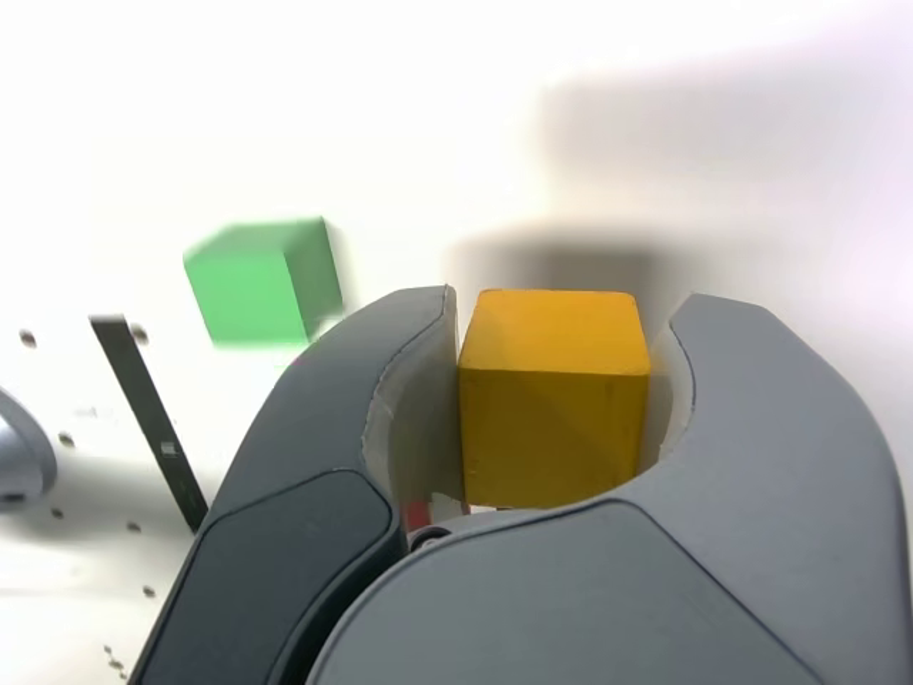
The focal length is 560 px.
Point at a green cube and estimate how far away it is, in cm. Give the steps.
Location: (264, 284)
Edge pixels: (193, 290), (337, 278)
Size in pixels = √((337 - 193)² + (290 - 278)²) = 144 px
Physical size ≈ 5.5 cm
Depth = focal length · physical size / size in pixels = 560 · 5.5 / 144 = 21.4 cm
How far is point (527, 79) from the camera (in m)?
0.190
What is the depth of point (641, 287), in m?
0.221
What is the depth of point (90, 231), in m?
0.243
